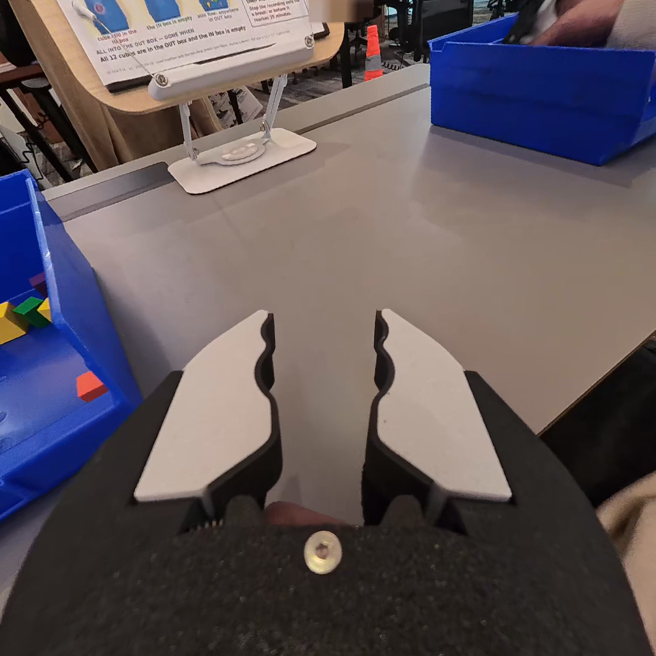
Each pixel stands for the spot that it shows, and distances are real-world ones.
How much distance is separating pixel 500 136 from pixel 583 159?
0.366 feet

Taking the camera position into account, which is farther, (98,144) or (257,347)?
(98,144)

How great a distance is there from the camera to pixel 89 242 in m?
0.410

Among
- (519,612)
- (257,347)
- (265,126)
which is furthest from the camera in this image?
(265,126)

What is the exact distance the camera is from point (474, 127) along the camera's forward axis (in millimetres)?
460

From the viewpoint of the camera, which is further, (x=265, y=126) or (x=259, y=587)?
(x=265, y=126)

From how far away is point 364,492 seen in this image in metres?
0.169

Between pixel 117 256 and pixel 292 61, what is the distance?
0.330m

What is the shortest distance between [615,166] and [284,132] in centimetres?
49.9

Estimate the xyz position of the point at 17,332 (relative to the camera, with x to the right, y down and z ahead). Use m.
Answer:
(-0.291, 0.005, 0.292)

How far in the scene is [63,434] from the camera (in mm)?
161

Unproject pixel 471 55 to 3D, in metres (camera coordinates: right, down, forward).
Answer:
(0.183, -0.346, 0.406)

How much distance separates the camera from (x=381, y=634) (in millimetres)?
40

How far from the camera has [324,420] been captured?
0.201 m

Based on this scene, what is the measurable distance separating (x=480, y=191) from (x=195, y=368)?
1.262ft

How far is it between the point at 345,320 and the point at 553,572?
214 millimetres

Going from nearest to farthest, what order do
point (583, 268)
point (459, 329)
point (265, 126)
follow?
point (459, 329)
point (583, 268)
point (265, 126)

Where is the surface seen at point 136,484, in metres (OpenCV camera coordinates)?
(-0.038, 0.031, 0.061)

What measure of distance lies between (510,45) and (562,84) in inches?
3.04

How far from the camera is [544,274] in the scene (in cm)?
26.1

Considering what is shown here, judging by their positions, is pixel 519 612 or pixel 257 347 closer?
pixel 519 612

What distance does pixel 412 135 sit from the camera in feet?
1.650

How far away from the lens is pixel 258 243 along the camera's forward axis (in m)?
0.353
